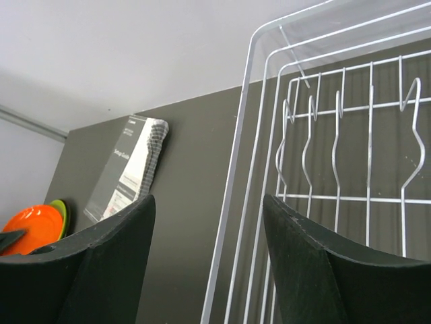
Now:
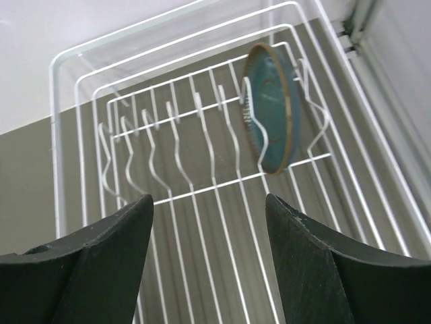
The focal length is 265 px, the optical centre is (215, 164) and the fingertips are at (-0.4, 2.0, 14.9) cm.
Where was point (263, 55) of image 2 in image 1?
out of view
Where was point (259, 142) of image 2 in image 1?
out of view
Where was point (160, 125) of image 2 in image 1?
[344, 113]
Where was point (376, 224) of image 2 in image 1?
out of view
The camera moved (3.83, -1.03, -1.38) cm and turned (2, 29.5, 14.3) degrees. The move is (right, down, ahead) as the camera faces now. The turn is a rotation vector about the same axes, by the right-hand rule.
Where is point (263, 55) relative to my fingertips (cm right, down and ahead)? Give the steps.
Same point in image 1: out of view, so can't triangulate
Depth by eye ≈ 27.1 cm
Right of the camera = (x - centre x) * depth / focal length = (263 - 215) * 27.1 / 265 = 4.9 cm
Down from the camera = (y - centre y) * depth / focal length = (55 - 164) * 27.1 / 265 = -11.1 cm
From the fingertips = (right, down, depth) - fingertips = (4.9, -11.1, 27.1) - (-0.4, 2.0, 14.9) = (5.3, -13.1, 12.2) cm
Between the fingers? no
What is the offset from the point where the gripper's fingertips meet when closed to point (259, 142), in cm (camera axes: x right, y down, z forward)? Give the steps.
Same point in image 1: out of view, so can't triangulate
Depth by eye ≈ 32.8 cm
Right of the camera = (x - centre x) * depth / focal length = (259 - 215) * 32.8 / 265 = 5.4 cm
Down from the camera = (y - centre y) * depth / focal length = (142 - 164) * 32.8 / 265 = -2.7 cm
From the fingertips = (right, down, depth) - fingertips = (5.4, -2.7, 32.8) - (-0.4, 2.0, 14.9) = (5.8, -4.7, 17.9) cm
Between the fingers? no
